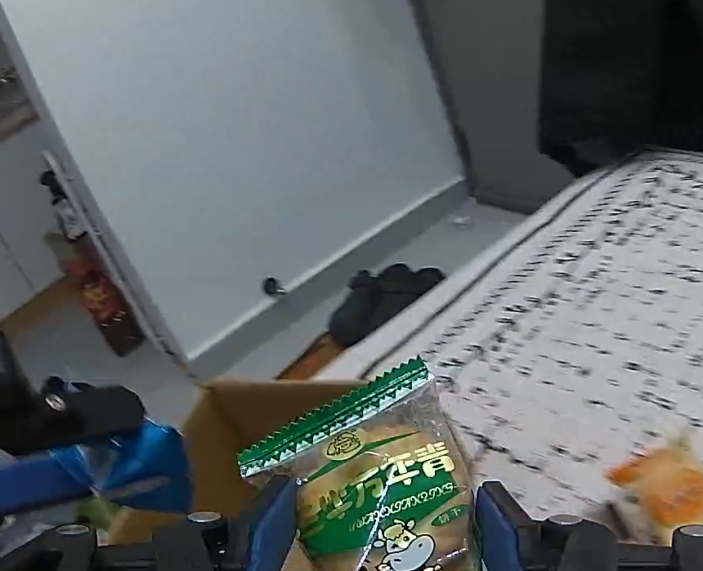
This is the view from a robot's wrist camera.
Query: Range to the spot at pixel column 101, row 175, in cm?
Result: 119.1 cm.
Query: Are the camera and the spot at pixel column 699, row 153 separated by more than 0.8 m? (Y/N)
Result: N.
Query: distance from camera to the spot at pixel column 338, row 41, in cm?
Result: 139.2 cm.
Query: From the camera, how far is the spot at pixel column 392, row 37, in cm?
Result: 146.3 cm.
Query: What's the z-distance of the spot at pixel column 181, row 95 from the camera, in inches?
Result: 48.6 in.
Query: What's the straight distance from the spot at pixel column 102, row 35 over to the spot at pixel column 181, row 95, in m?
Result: 0.222 m.
